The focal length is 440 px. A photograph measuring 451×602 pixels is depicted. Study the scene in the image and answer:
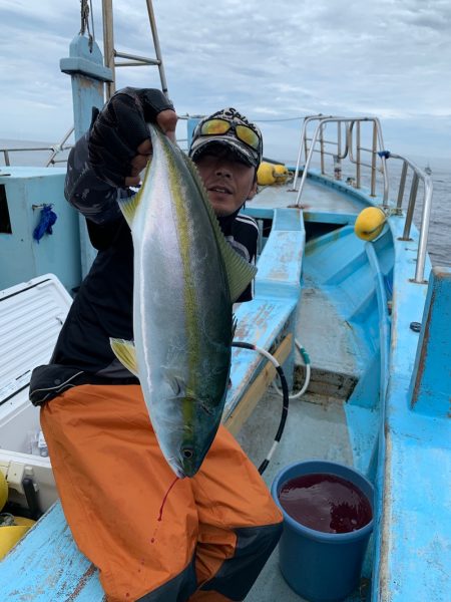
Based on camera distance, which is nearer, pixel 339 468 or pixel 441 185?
pixel 339 468

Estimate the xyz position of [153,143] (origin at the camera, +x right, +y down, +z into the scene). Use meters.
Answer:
(-0.23, -0.51, 1.43)

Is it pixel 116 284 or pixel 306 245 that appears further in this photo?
pixel 306 245

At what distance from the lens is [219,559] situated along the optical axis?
1.68 metres

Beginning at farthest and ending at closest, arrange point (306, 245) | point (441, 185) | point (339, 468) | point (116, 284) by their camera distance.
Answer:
1. point (441, 185)
2. point (306, 245)
3. point (339, 468)
4. point (116, 284)

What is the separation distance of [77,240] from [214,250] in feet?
18.2

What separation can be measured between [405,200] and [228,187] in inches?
931

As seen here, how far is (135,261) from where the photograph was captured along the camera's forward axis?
4.38ft

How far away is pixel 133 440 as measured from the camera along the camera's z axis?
1710 millimetres

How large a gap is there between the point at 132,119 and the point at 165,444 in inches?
39.0

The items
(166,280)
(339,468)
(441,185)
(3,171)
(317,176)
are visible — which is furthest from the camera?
(441,185)

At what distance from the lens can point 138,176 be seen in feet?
5.01

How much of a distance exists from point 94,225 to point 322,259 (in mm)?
5793

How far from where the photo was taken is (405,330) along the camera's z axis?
2643 millimetres

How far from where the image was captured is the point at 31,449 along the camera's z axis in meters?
2.75

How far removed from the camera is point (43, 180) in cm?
560

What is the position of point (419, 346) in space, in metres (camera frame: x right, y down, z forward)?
(0.85, 0.20, 1.93)

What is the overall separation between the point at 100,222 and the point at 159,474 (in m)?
1.01

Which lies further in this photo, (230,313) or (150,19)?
(150,19)

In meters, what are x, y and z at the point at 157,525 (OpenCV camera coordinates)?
(-0.23, 0.76, 1.50)

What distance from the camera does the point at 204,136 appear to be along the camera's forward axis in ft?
6.45

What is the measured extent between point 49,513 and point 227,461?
29.1 inches

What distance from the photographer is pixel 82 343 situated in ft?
6.17
